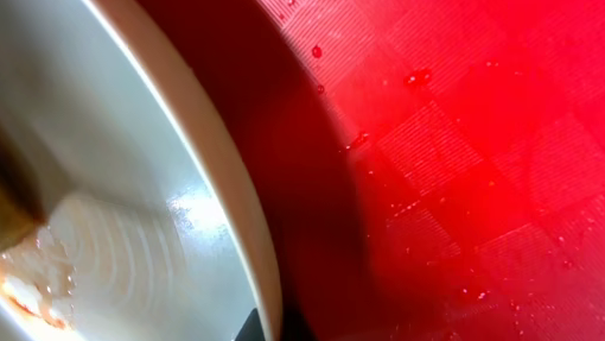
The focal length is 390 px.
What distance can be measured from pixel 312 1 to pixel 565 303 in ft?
0.220

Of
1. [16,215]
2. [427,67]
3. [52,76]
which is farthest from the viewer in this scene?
[16,215]

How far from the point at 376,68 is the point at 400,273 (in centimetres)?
4.1

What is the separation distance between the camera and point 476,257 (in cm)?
7.1

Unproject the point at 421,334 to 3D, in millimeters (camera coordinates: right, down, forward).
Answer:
(25, 35, 83)

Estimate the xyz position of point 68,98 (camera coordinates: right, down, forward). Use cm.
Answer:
(-5.9, -1.8, 9.3)

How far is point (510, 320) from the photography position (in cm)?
7.3

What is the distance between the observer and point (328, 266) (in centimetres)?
8.5

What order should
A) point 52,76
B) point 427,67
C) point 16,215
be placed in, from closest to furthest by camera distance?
point 427,67 < point 52,76 < point 16,215

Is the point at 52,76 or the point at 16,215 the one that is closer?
the point at 52,76

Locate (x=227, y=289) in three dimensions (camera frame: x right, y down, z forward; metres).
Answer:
(-0.019, 0.030, 0.097)

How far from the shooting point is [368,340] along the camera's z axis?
89 millimetres

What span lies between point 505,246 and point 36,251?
0.473 ft

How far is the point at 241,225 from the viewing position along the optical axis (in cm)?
7.6

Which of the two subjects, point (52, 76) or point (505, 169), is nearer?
point (505, 169)

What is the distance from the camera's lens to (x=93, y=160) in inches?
3.90

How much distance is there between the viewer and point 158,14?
0.076 meters

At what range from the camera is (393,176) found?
0.071 meters

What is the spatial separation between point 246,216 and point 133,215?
0.137 ft

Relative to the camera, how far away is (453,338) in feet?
0.262

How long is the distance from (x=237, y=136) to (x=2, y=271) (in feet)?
0.428

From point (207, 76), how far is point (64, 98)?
4.3 centimetres

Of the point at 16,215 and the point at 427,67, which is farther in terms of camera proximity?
the point at 16,215
